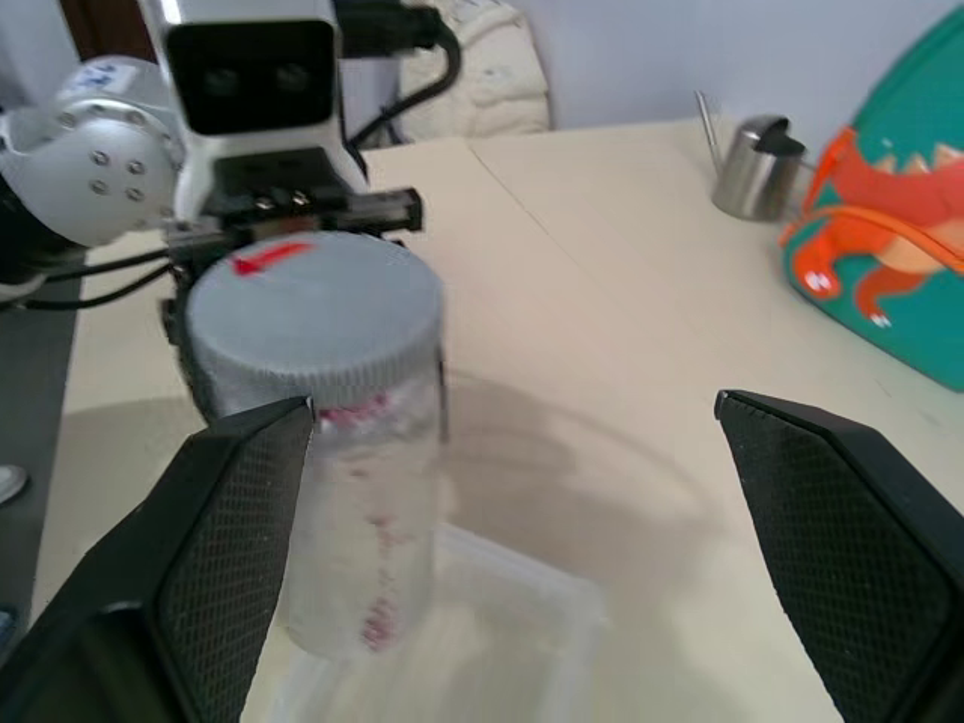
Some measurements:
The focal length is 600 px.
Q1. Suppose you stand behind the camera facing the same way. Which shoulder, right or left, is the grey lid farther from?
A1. right

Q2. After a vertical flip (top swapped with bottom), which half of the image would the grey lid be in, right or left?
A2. left

